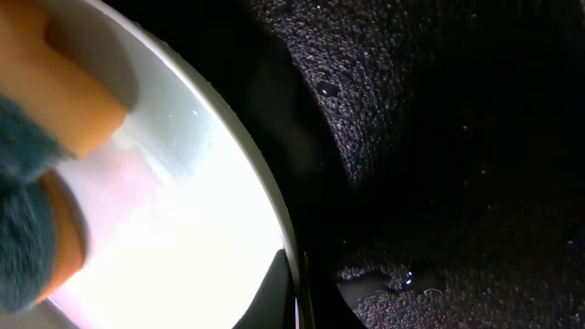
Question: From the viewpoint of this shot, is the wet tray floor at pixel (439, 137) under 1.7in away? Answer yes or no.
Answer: no

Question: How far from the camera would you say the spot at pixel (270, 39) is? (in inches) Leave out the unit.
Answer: 3.1

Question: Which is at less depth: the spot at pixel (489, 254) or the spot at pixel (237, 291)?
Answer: spot at pixel (489, 254)

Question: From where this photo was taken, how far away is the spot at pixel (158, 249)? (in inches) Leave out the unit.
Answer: 4.7

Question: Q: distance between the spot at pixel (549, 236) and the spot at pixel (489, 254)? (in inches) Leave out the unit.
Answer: 0.6

